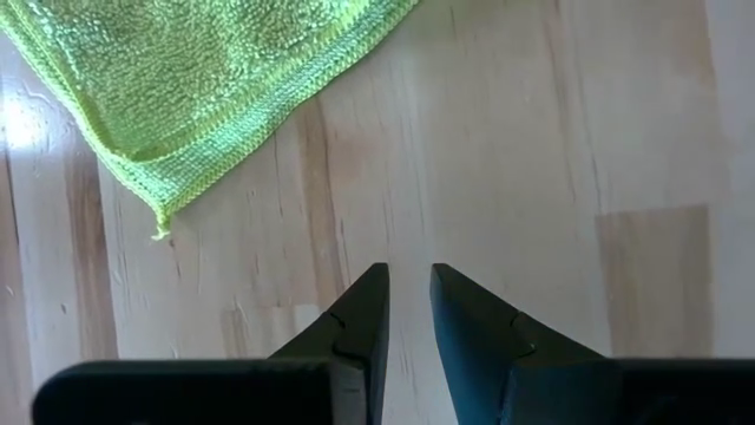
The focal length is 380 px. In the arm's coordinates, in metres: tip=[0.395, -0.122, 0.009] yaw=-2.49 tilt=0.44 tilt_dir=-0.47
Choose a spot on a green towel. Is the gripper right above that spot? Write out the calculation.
Green towel: pixel (179, 76)
Going straight down, the gripper lands at: (422, 275)
Offset right in the picture ≈ -0.088 m
Offset up in the picture ≈ 0.072 m
Picture right, in the arm's axes = (cos(yaw), sin(yaw)) = (cos(-2.49), sin(-2.49)) = (-0.795, -0.606)
Picture up, in the arm's axes = (-sin(yaw), cos(yaw)) = (0.606, -0.795)
Move = offset right × picture right + offset up × picture up = -0.088 × (-0.795, -0.606) + 0.072 × (0.606, -0.795) = (0.114, -0.004) m
Goal = tip + move = (0.395, -0.122) + (0.114, -0.004) = (0.509, -0.126) m
Distance to move = √(0.114² + (-0.004)²) = 0.114 m
Lined up (within 0.02 m)? 0.114 ≥ 0.02, so no
